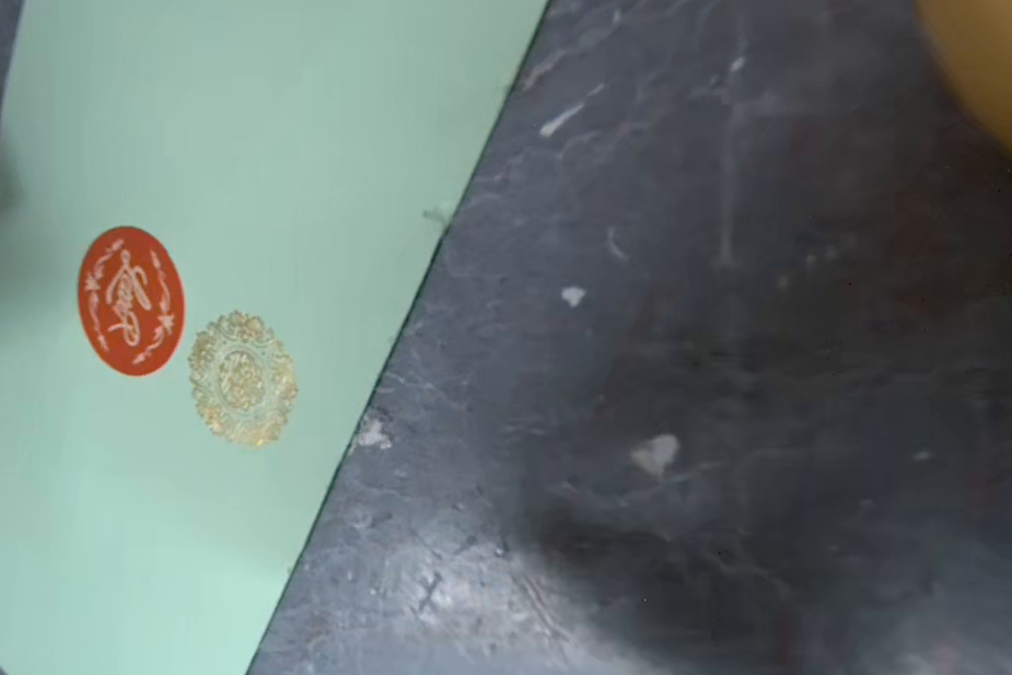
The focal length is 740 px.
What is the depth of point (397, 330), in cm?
13.4
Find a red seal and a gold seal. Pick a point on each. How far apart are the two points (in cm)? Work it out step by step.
Red seal: pixel (128, 290), depth ~ 16.0 cm
Gold seal: pixel (245, 385), depth ~ 15.1 cm
Difference across the image ~ 3.4 cm
Depth difference = 16.0 - 15.1 = 0.9 cm
Distance = sqrt(difference across the image**2 + depth difference**2) = sqrt(3.4**2 + 0.9**2) = 3.5 cm
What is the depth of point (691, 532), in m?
0.117
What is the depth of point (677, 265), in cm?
11.2
